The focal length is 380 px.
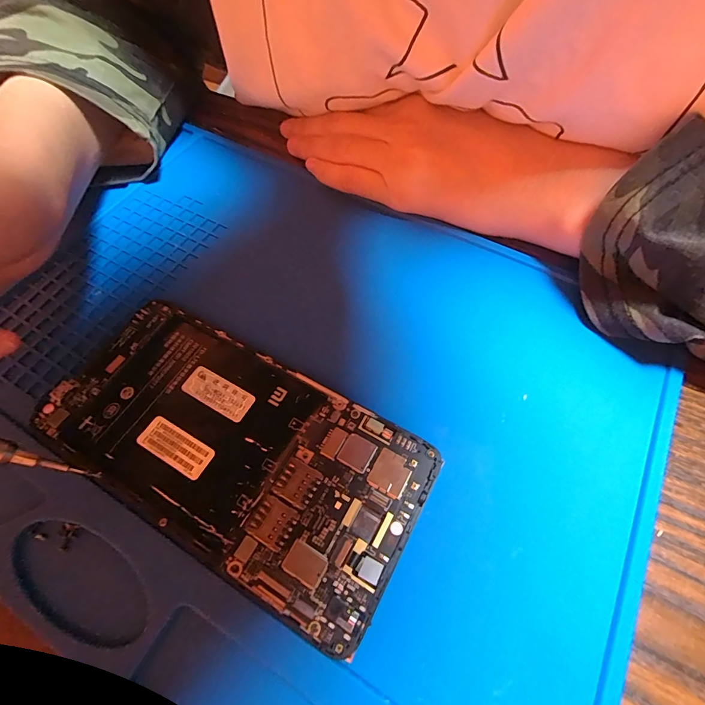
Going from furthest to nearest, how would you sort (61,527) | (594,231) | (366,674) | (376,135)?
(376,135)
(594,231)
(61,527)
(366,674)

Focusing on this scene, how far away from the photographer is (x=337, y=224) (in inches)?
8.14

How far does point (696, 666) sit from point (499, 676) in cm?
6.1

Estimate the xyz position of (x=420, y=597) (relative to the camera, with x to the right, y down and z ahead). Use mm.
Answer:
(22, 80, 125)

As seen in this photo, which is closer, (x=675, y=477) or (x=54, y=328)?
(x=675, y=477)

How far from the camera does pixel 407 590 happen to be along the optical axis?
125 millimetres

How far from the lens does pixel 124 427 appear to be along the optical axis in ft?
0.496

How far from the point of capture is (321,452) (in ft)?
0.463

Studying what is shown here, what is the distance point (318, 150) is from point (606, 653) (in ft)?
0.813

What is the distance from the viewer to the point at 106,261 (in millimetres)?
196

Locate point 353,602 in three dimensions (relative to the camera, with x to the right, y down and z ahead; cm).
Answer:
(0.0, 7.8, 11.8)

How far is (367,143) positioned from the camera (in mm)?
196

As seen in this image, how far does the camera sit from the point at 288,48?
7.23 inches

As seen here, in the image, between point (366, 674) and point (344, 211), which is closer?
point (366, 674)

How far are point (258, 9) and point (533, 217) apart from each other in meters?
0.162

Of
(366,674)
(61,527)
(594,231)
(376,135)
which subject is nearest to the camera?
(366,674)

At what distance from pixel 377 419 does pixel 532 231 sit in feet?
0.394

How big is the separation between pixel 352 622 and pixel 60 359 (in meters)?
0.160

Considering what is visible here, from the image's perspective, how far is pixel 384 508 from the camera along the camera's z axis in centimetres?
13.1

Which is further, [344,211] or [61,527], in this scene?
[344,211]

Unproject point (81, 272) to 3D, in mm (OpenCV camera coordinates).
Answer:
(-137, -40, 192)

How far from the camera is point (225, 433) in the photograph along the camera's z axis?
14.9cm

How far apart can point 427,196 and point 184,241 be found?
0.129 meters
